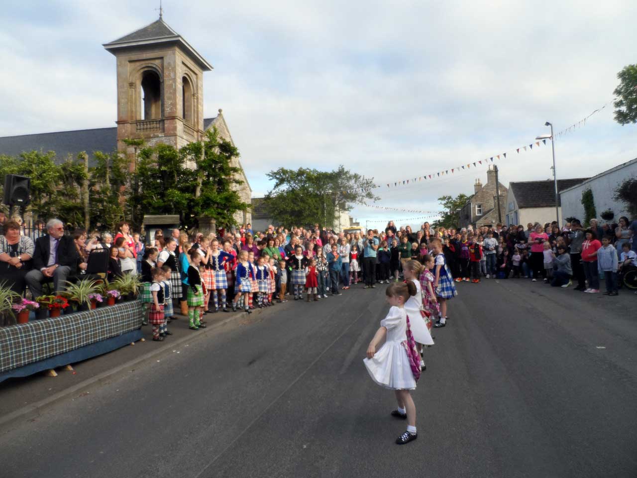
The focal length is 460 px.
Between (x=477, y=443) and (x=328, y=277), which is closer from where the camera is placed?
(x=477, y=443)

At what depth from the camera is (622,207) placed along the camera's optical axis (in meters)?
20.3

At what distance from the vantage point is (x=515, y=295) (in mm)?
13164

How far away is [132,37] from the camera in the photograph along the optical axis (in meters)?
35.8

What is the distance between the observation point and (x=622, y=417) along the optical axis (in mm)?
4555

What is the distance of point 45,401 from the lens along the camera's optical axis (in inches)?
213

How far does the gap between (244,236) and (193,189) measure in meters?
13.4

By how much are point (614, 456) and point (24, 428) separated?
221 inches

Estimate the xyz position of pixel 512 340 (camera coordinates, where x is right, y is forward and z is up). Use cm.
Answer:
(330, 786, -172)

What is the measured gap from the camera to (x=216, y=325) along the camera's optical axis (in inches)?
390

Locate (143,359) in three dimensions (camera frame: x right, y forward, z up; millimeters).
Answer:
(-2749, 7262, -1883)

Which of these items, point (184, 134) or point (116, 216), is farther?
point (184, 134)

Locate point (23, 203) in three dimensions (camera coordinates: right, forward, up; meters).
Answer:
(-5.74, 9.02, 0.69)

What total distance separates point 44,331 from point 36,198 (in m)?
21.7

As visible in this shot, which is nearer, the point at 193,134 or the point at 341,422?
the point at 341,422

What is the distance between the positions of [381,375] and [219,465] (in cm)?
163

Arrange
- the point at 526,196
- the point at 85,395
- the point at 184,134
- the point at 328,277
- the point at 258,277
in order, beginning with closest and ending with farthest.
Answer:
the point at 85,395, the point at 258,277, the point at 328,277, the point at 184,134, the point at 526,196

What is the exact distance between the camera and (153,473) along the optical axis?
3.78 m

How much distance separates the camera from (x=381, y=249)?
17.2 meters

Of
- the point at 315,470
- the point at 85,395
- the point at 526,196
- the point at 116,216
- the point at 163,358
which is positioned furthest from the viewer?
the point at 526,196

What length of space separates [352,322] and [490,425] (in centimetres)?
562

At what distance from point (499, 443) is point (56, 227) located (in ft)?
24.5

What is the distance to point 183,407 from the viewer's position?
5262 millimetres
